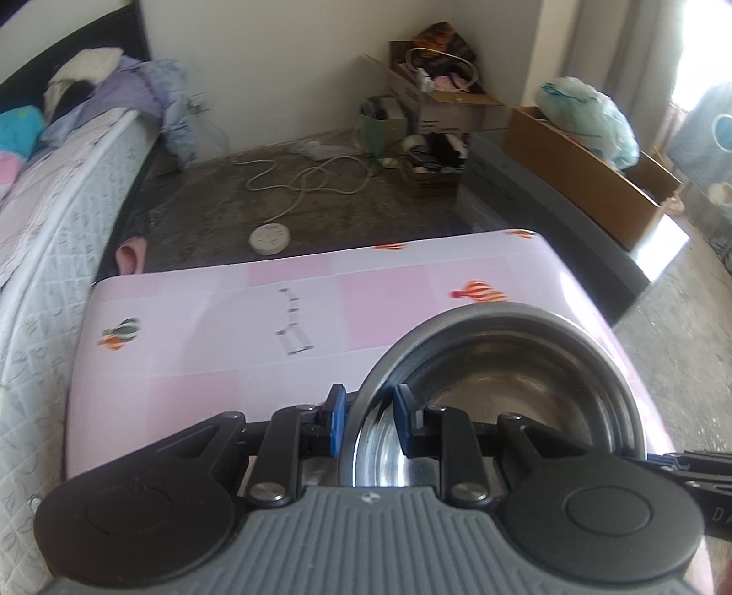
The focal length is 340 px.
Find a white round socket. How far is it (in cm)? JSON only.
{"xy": [269, 238], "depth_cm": 104.6}
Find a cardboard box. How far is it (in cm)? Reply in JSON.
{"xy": [590, 179], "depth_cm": 52.4}
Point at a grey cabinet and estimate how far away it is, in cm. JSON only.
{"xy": [549, 202], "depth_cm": 64.6}
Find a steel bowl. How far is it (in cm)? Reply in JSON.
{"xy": [517, 380], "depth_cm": 16.9}
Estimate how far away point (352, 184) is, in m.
1.22
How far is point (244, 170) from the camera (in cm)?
130.8
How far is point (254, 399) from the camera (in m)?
0.28
